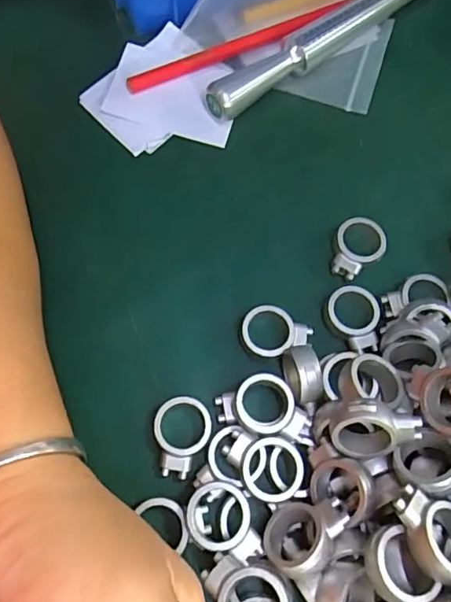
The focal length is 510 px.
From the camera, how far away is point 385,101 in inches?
11.98

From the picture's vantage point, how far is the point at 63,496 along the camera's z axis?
0.164m

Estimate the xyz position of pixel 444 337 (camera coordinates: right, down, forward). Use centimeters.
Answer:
(9.9, 1.6, 23.2)

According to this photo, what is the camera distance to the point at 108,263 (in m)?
0.264

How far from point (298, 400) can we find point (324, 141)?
0.507 ft

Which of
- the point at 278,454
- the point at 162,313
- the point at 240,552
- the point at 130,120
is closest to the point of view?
the point at 240,552

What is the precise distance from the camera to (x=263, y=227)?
0.900 feet

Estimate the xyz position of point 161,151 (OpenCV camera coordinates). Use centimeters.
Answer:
(-3.7, -8.5, 29.0)

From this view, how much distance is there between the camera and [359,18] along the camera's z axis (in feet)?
1.013

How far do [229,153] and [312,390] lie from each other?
0.473 feet

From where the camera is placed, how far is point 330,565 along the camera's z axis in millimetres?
195

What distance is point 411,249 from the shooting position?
10.66 inches

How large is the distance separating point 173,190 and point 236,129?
0.173 feet

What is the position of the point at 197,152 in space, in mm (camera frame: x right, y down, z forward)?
(-16, -85, 292)

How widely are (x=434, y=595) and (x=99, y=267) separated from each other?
0.200 meters

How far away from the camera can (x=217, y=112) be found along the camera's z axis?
0.285 metres

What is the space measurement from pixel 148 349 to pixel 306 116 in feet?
0.546

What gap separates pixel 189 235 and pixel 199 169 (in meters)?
0.043

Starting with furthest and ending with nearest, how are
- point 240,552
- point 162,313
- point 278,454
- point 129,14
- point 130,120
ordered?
point 129,14 → point 130,120 → point 162,313 → point 278,454 → point 240,552

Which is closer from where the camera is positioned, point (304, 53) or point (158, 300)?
point (158, 300)

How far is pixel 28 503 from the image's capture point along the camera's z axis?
0.528ft

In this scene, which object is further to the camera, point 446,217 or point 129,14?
point 129,14

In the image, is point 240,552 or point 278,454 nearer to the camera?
point 240,552
